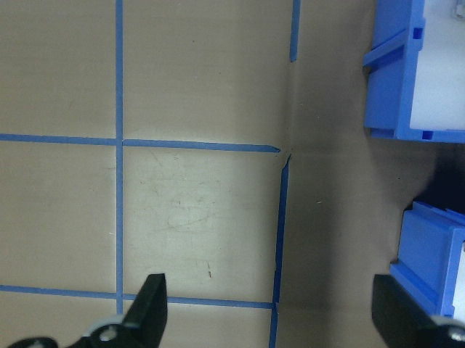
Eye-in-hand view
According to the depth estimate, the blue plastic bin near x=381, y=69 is 409mm from the camera.
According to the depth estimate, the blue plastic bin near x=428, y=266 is 411mm from the camera.
